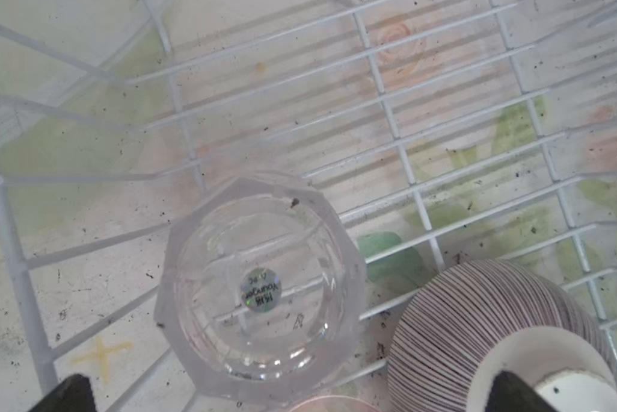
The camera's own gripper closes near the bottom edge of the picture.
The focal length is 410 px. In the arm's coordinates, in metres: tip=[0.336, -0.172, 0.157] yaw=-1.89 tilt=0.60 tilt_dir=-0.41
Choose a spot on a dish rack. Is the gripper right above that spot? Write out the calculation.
Dish rack: pixel (506, 27)
Where the gripper would land: (282, 356)
Gap right in the image ~ 0.152 m
Gap up in the image ~ 0.156 m
Image right, in the arm's axes = (cos(yaw), sin(yaw)) = (cos(-1.89), sin(-1.89)) = (-0.314, -0.949)
Image up, in the arm's axes = (-sin(yaw), cos(yaw)) = (0.949, -0.314)
Move = gap right * image right + gap up * image up = 0.152 * (-0.314, -0.949) + 0.156 * (0.949, -0.314) = (0.100, -0.193) m
New position = tip + move = (0.336, -0.172) + (0.100, -0.193) = (0.436, -0.365) m
Distance to move = sqrt(0.100**2 + (-0.193)**2) = 0.217 m
Lined up (within 0.02 m)? 0.217 >= 0.02, so no
